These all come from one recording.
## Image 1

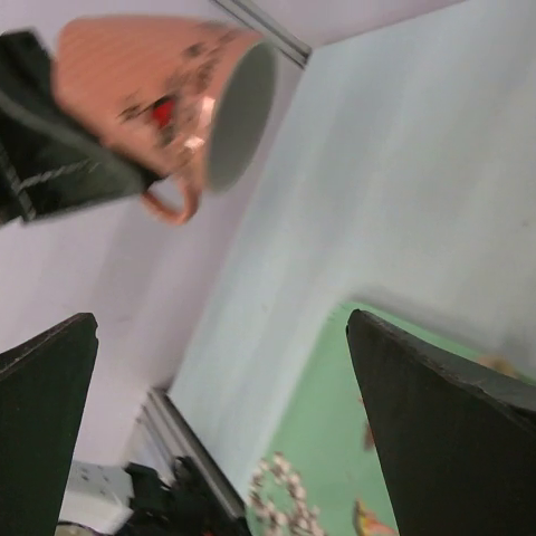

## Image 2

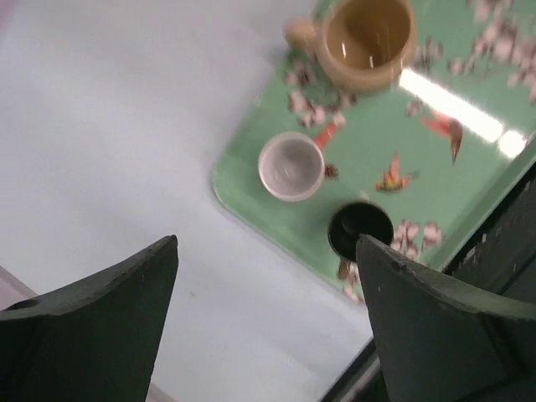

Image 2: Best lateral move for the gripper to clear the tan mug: left.
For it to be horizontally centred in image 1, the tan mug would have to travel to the right.
